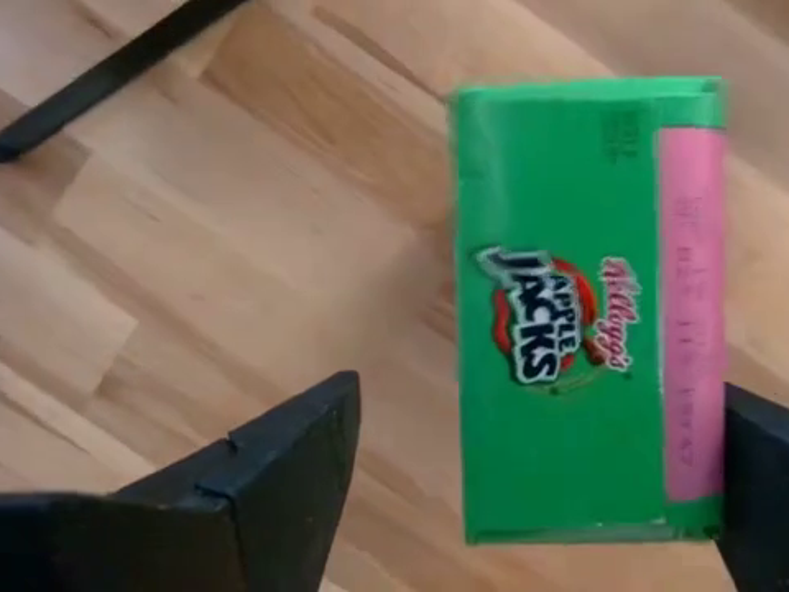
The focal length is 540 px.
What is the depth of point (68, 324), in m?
0.203
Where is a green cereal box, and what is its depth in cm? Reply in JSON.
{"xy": [592, 208], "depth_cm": 7.9}
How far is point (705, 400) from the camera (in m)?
0.080
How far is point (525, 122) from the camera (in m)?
0.078
